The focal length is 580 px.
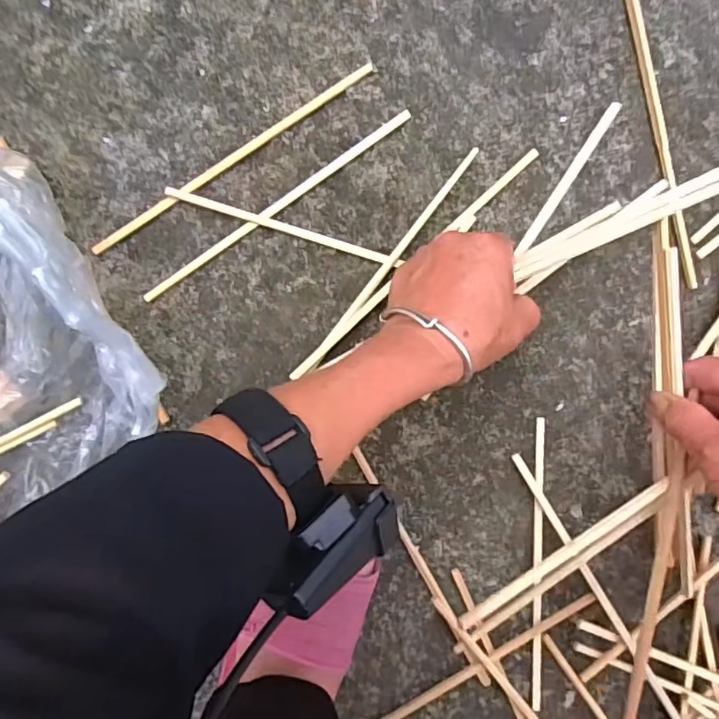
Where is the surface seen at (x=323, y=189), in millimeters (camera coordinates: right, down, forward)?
(-26, -121, 410)

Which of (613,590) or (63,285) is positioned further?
(613,590)

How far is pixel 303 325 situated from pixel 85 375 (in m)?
0.16

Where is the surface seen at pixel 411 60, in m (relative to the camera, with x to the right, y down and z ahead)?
(0.035, -0.206, 0.396)

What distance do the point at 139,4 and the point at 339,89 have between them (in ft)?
0.49

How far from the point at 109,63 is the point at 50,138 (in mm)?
68

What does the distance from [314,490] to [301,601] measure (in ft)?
0.16

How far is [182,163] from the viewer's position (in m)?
0.41

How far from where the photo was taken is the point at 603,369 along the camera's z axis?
42.3cm

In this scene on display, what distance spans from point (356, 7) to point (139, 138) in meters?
0.18

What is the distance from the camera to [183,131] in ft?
1.34

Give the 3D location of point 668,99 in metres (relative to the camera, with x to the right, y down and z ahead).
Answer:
(0.211, -0.177, 0.393)

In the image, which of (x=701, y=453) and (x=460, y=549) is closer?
(x=701, y=453)

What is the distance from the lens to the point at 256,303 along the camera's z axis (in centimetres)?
42.3

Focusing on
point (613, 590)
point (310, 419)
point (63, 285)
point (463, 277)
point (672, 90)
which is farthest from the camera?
point (613, 590)

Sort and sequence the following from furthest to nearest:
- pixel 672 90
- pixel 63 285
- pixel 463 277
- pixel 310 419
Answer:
pixel 672 90 → pixel 463 277 → pixel 63 285 → pixel 310 419

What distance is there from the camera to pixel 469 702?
0.46 metres

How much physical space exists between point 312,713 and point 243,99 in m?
0.41

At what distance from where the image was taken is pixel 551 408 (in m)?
0.43

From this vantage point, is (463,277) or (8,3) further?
(8,3)

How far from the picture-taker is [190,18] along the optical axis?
39.6cm

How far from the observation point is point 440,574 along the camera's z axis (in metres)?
0.45

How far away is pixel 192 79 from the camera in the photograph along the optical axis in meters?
0.40
